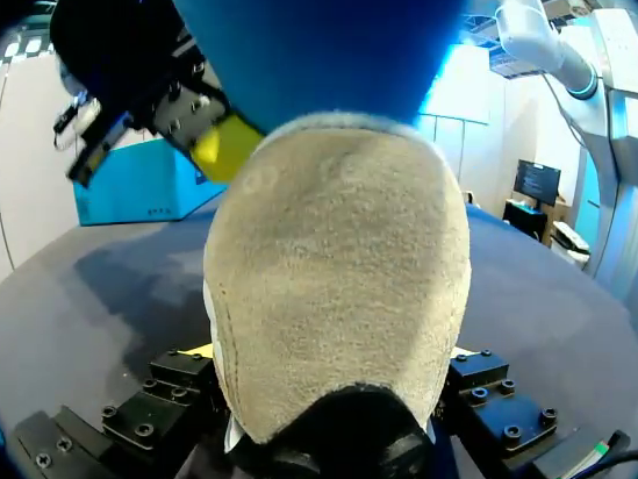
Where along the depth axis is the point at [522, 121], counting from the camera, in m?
1.699 m or so.
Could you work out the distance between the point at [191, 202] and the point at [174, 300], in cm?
It's about 27.8 cm.
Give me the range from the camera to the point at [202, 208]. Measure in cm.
43.1 cm from the camera.
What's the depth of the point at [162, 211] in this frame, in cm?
Maybe 35.4 cm.
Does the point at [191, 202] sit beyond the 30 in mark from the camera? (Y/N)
N.
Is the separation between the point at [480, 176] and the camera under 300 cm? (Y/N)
Y.
